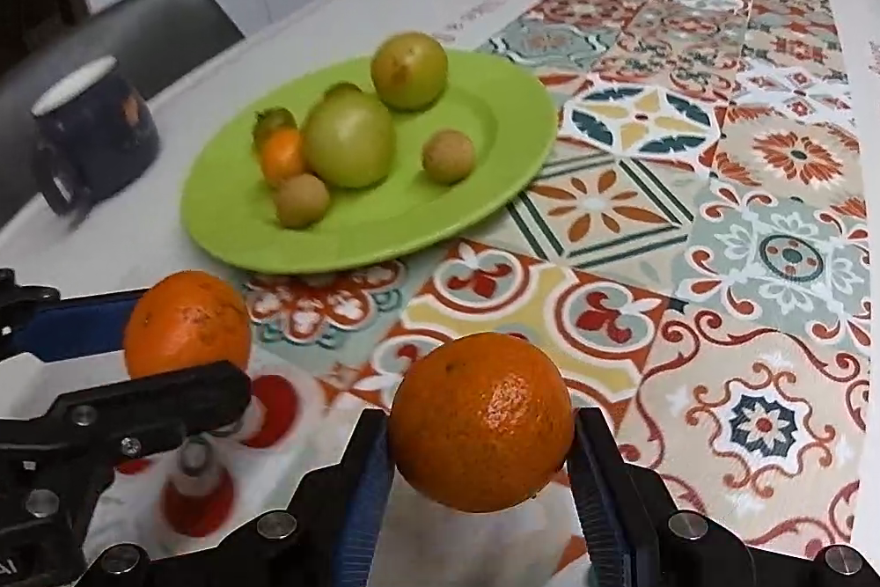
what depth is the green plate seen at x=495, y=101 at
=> 31.3 centimeters or so.
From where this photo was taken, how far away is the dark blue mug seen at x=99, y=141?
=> The depth is 30.5 centimeters.
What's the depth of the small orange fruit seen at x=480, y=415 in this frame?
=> About 9.9 centimeters from the camera.
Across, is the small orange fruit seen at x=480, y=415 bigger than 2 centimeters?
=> Yes.
